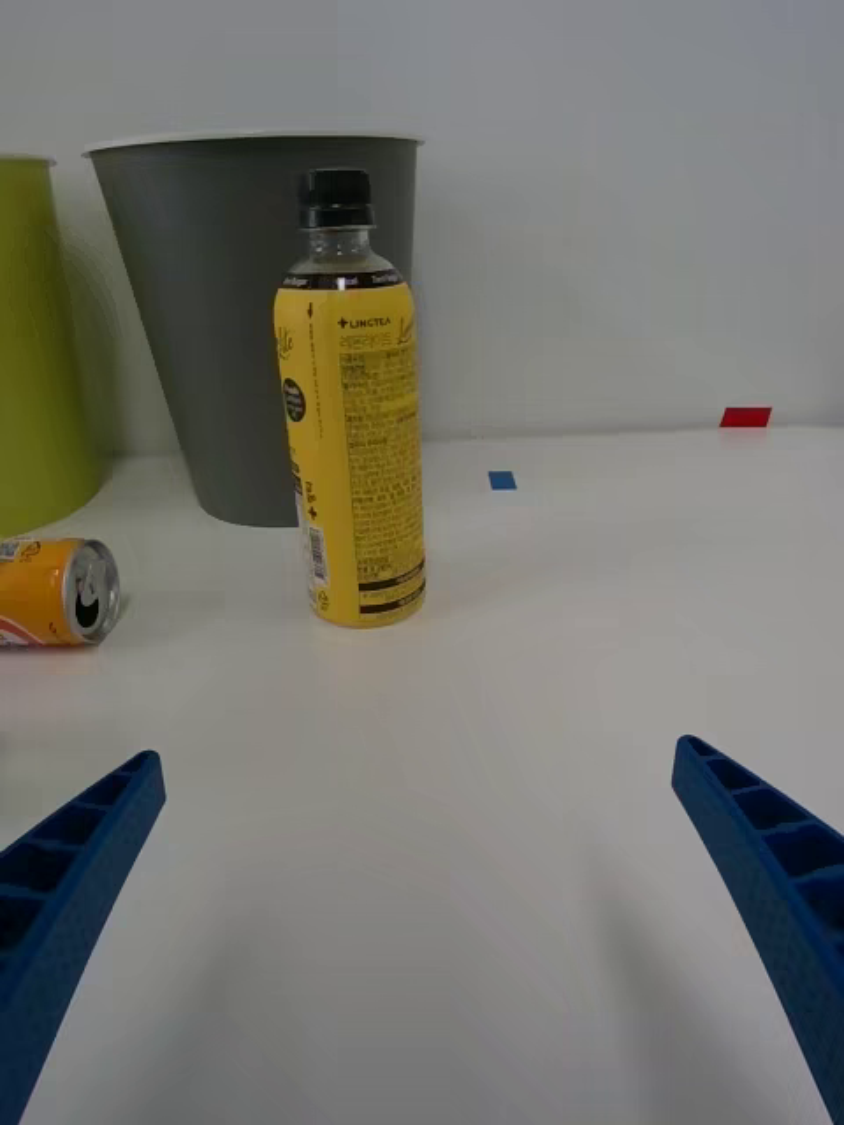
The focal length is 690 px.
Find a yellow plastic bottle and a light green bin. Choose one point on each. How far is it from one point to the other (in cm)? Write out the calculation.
Yellow plastic bottle: at (352, 419), depth: about 30.2 cm
Light green bin: at (41, 345), depth: about 45.7 cm
Gap in the image plane: about 23.9 cm
Depth gap = 45.7 - 30.2 = 15.5 cm
Straight-line distance = sqrt(gap in the image plane^2 + depth gap^2) = sqrt(23.9^2 + 15.5^2) = 28.5 cm
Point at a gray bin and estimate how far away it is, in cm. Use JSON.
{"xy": [248, 297], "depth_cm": 38.8}
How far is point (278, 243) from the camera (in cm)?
37.3
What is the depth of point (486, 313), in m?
0.577
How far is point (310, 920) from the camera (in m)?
0.212
